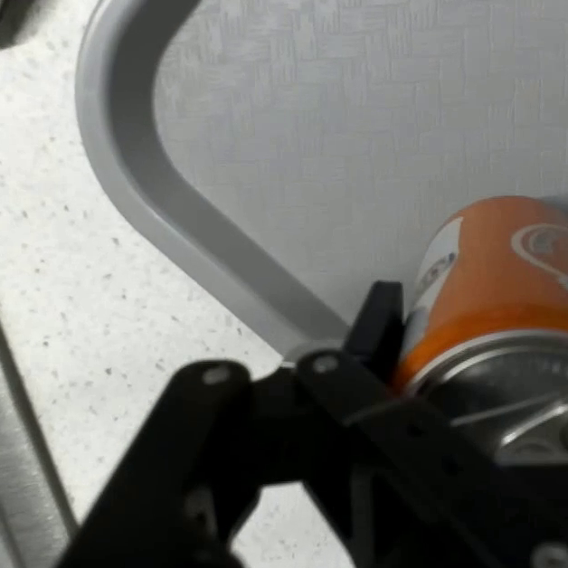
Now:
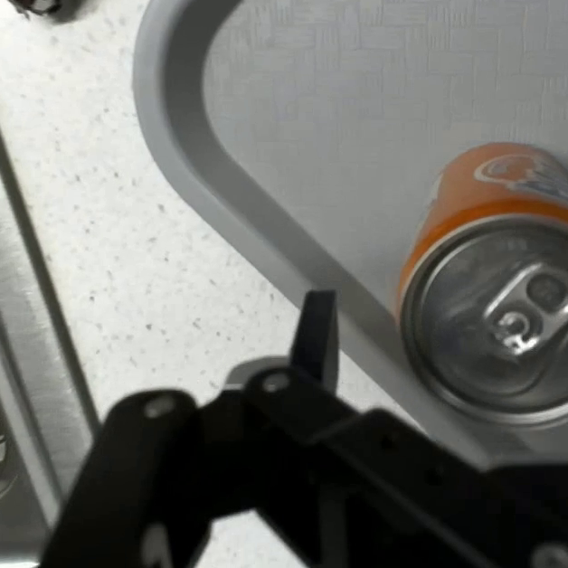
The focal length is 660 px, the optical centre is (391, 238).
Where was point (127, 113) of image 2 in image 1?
[74, 141]
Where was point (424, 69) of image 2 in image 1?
[387, 77]
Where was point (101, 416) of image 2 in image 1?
[62, 471]
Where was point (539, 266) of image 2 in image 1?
moved
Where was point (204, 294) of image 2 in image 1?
[167, 331]
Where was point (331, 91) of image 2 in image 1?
[290, 106]
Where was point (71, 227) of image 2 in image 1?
[20, 267]
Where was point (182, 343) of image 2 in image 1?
[145, 386]
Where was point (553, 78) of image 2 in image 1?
[525, 79]
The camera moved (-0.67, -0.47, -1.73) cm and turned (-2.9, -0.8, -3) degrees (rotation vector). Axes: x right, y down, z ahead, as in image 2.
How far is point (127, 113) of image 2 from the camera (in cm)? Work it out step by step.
Same point in image 1: (74, 141)
Lens distortion: small
With the camera's turn undone = (74, 141) rotated by (2.9, 0.8, 3) degrees = (89, 91)
Parallax in x = 89 - 127 = -38 px
Pixels from centre = 89 - 391 = -302 px
Depth = (focal length * move right - pixels from centre * move ahead) / parallax = (660 * (-0.67) - (-302) * (-1.73)) / (-38) = (-442.2 - 522.46) / (-38) = -964.66 / (-38) = 25.4 cm
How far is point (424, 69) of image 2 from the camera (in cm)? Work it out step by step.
Same point in image 1: (387, 77)
Lens distortion: small
With the camera's turn undone = (387, 77) rotated by (2.9, 0.8, 3) degrees = (406, 41)
Parallax in y = 41 - 69 = -28 px
Pixels from centre = 41 - 238 = -197 px
Depth = (focal length * move down - pixels from centre * move ahead) / parallax = (660 * (-0.47) - (-197) * (-1.73)) / (-28) = (-310.2 - 340.81) / (-28) = -651.01 / (-28) = 23.3 cm
